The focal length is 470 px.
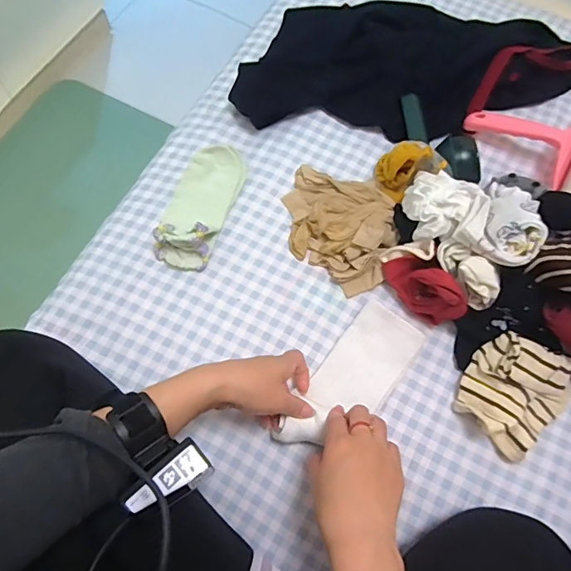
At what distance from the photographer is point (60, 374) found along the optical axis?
0.42m

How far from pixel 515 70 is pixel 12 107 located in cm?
115.2

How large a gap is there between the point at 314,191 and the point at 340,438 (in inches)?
12.26

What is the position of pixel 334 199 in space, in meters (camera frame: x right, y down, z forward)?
(0.061, -0.106, 0.577)

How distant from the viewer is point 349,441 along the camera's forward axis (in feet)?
1.34

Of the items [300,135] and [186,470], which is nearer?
[186,470]

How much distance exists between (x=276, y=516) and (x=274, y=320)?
0.679 feet

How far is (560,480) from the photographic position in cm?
49.1

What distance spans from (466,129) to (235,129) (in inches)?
12.53

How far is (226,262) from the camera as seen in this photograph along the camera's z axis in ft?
1.85

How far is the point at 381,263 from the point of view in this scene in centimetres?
55.4

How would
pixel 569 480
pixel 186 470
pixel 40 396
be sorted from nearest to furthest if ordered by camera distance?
1. pixel 186 470
2. pixel 40 396
3. pixel 569 480

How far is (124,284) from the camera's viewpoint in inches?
21.75

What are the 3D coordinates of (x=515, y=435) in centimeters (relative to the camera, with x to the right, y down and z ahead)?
(23.6, 15.4, 47.8)

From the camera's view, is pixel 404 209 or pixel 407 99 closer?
pixel 404 209

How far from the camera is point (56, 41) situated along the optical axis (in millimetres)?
1236

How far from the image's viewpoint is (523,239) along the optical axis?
47.5 cm

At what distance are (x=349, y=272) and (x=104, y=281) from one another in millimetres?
291

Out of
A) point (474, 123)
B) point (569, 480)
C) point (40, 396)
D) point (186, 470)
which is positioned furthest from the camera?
point (474, 123)

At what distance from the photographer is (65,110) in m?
1.20

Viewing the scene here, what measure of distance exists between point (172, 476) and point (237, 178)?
14.75 inches

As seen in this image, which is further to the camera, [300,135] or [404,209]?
[300,135]

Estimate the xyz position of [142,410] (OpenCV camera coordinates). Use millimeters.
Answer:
(-113, 99, 368)
